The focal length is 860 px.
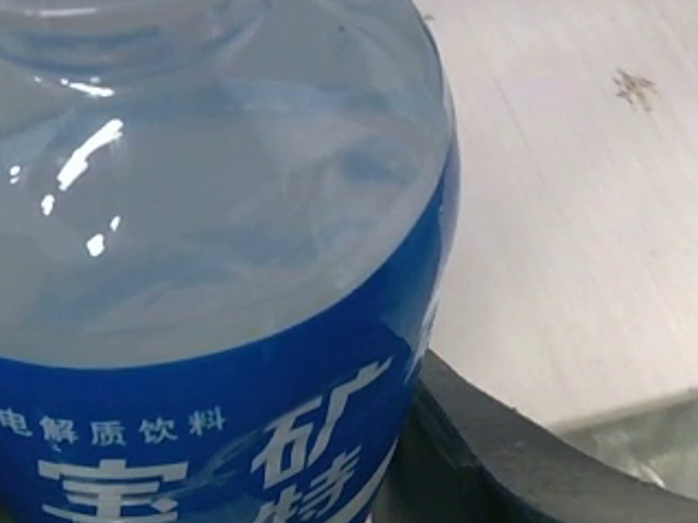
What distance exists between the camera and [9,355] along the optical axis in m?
0.062

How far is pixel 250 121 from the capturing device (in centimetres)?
6.2

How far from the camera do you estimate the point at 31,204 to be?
0.197 ft

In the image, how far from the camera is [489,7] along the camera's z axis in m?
0.331

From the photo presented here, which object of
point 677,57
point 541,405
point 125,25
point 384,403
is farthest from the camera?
point 677,57

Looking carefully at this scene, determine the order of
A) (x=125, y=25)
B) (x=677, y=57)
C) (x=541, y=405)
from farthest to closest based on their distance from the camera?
(x=677, y=57)
(x=541, y=405)
(x=125, y=25)

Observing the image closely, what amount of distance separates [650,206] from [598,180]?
0.019 meters

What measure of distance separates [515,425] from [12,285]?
0.059 metres

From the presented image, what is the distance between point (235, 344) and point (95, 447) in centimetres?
1.7

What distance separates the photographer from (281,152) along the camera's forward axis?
63 millimetres

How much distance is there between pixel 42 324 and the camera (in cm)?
6.0

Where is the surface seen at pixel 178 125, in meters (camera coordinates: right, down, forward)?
(-0.012, -0.010, 0.060)

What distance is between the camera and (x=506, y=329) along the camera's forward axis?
26.9cm

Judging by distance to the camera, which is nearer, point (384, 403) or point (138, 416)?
point (138, 416)

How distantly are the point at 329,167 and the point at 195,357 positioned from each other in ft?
0.057

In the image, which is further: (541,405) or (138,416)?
(541,405)

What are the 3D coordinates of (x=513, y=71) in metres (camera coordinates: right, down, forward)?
(0.059, -0.070, 0.318)

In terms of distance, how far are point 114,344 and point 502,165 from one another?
0.250 meters

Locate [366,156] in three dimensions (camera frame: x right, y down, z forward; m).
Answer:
(0.001, -0.008, 0.067)

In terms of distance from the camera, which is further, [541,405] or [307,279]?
[541,405]

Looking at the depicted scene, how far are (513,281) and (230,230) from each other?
0.224 m

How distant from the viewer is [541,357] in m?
0.267

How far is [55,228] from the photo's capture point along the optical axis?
0.196 ft
